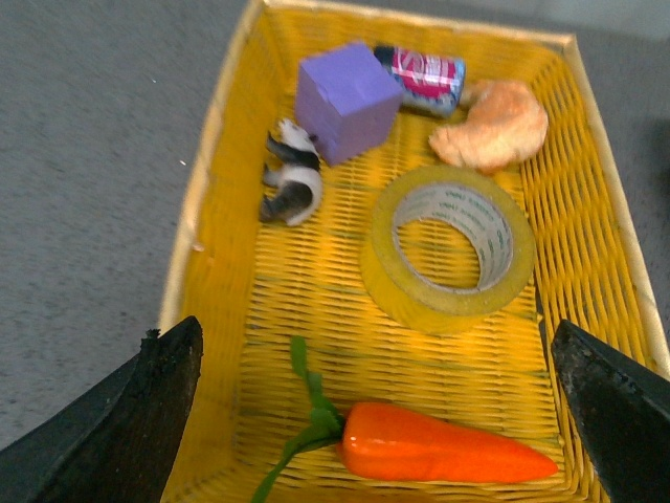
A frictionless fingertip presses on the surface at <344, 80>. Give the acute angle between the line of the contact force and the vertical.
3°.
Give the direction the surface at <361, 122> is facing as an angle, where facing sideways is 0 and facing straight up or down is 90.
1°.
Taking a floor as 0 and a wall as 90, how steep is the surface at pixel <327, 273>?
5°.
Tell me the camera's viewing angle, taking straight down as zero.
27°.
